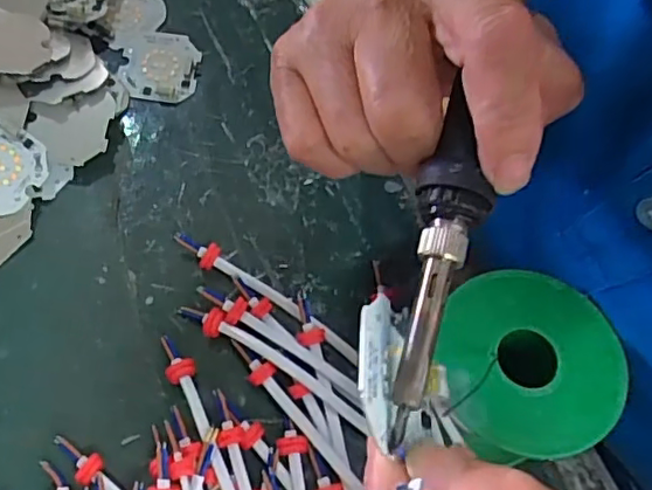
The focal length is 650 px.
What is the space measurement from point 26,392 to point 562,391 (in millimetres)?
231

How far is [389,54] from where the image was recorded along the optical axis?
0.641 ft

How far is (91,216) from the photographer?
13.16 inches

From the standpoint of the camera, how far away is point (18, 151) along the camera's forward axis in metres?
0.323

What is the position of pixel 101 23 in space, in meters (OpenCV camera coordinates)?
(-0.136, -0.134, 0.370)

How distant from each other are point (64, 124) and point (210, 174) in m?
0.085

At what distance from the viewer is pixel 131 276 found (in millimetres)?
325

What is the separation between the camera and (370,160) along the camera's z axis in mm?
215

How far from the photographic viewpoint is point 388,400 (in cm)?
19.1

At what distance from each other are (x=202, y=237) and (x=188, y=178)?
39 mm

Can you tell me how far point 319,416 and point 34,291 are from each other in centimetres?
15.4

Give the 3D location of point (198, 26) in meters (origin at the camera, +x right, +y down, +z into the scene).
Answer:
(-0.079, -0.134, 0.384)

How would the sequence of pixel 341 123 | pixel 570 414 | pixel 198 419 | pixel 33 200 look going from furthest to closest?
pixel 33 200, pixel 198 419, pixel 570 414, pixel 341 123

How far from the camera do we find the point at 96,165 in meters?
0.340

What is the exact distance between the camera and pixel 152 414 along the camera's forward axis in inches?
11.92

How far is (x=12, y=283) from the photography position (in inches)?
12.39

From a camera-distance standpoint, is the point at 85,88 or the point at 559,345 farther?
the point at 85,88

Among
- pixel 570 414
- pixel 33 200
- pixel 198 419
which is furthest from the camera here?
pixel 33 200

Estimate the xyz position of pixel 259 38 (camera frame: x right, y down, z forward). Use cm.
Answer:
(-4.1, -12.7, 39.0)

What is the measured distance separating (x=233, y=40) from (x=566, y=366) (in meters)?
0.253

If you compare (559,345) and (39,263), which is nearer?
(559,345)

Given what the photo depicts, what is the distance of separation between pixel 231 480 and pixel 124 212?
5.71 inches

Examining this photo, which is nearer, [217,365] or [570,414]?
[570,414]
